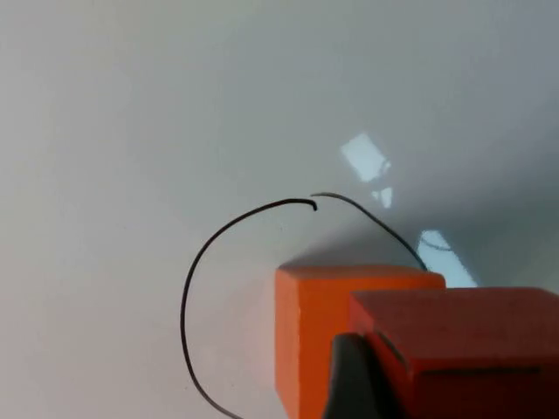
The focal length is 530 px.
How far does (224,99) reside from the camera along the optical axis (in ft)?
0.73

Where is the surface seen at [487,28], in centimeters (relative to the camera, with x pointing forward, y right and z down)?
(24.3, 9.2, -8.6)

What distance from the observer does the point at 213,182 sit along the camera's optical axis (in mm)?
220

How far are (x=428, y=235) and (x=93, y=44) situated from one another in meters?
0.16

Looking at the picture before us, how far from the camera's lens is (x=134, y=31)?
0.722 feet

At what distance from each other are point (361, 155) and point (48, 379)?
0.15m

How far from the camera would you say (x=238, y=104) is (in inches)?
8.81

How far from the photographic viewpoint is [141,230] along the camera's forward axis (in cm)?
21.5

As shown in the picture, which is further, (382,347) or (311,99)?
(311,99)

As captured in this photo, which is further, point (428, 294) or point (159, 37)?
point (159, 37)

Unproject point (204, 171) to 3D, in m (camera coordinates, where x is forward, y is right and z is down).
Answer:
(0.220, -0.032, -0.020)

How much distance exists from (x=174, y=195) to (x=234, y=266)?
3.8 centimetres

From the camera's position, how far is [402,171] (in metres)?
0.23

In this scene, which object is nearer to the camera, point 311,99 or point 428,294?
point 428,294

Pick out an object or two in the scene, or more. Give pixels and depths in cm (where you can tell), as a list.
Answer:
- orange cube (341, 328)
- red cube (463, 350): 9.3 cm

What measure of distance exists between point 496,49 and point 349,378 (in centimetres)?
20.2

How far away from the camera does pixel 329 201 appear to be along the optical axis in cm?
22.5

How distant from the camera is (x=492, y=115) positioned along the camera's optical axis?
0.787 ft
